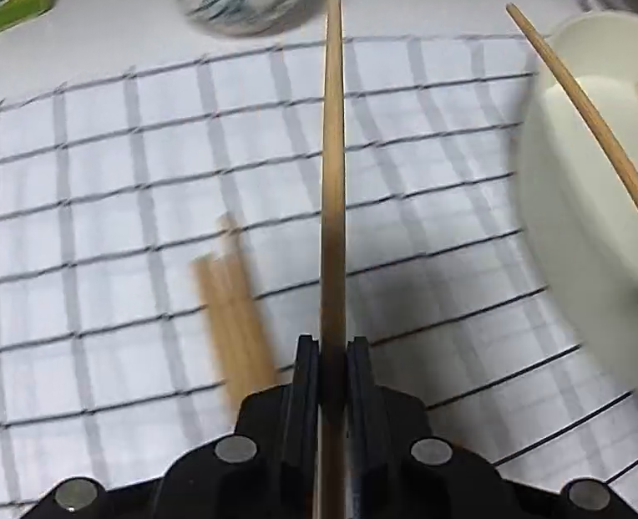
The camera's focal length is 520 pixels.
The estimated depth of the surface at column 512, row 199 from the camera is 304mm.
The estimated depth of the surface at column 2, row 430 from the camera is 206mm.
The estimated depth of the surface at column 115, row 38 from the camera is 337mm.
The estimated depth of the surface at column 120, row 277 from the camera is 251mm.
